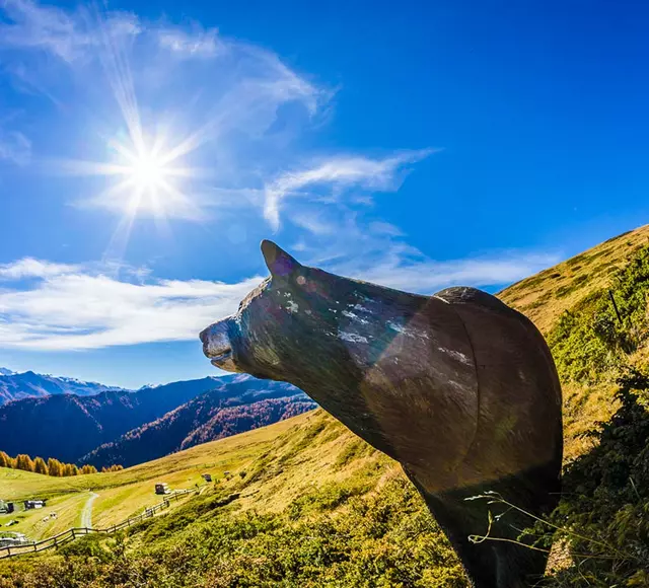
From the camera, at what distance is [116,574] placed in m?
17.8

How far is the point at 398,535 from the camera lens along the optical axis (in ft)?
42.4

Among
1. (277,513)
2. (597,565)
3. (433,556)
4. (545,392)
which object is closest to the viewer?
(597,565)

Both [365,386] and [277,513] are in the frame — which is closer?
[365,386]

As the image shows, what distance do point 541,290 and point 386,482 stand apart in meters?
46.6

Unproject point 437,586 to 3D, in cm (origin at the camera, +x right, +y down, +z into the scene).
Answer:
(248, 642, 863)

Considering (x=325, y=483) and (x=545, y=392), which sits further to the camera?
(x=325, y=483)

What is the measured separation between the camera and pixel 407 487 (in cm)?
1783

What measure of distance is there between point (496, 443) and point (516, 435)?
26cm

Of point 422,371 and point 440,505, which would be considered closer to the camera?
point 422,371

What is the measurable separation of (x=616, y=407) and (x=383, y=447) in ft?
28.5

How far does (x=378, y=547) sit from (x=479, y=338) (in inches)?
439

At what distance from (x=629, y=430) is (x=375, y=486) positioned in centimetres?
1923

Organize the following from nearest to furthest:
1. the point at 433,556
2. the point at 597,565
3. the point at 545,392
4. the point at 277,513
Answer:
the point at 597,565, the point at 545,392, the point at 433,556, the point at 277,513

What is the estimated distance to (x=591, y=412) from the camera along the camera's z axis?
11305 mm

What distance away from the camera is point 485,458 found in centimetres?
476

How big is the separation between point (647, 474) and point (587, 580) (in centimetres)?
181

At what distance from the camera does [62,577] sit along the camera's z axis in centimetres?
1723

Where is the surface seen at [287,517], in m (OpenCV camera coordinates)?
(-2.19, 13.22, 23.23)

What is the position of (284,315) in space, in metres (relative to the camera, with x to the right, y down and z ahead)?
(-0.51, 0.28, 5.01)

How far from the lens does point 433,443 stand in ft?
15.8

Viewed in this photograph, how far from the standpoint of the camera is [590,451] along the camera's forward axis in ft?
21.0

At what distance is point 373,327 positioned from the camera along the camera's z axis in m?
4.66
